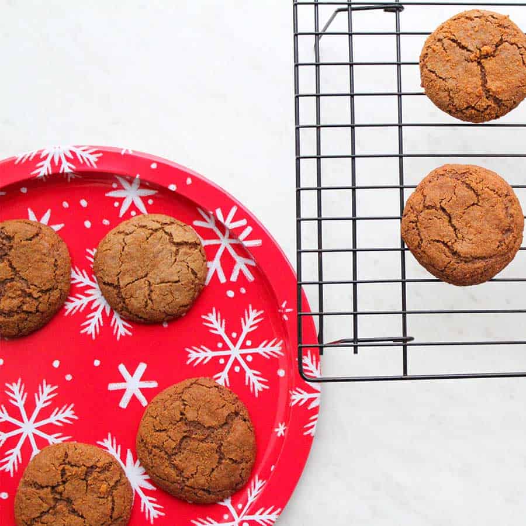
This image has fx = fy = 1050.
**Question:** Estimate the distance between the camera and the brown baked cookie at (197, 441).
**Answer:** approximately 582 millimeters

**Question:** Which is farther from the spot the photo was taken from, the spot at pixel (478, 101) or the spot at pixel (252, 150)?
**Answer:** the spot at pixel (252, 150)

**Question:** Judging from the image, how far is the spot at pixel (478, 101) from the brown baked cookie at (197, 441)?
**Answer:** approximately 237 millimeters

**Question:** How far do you reckon the spot at pixel (252, 150) is from the spot at pixel (120, 224)?
**Answer:** approximately 88 millimeters

**Question:** what depth is the spot at pixel (120, 224) at
**Answer:** approximately 592 millimeters

**Question:** what depth is the spot at pixel (467, 404) at
**Answer:** approximately 613 millimeters

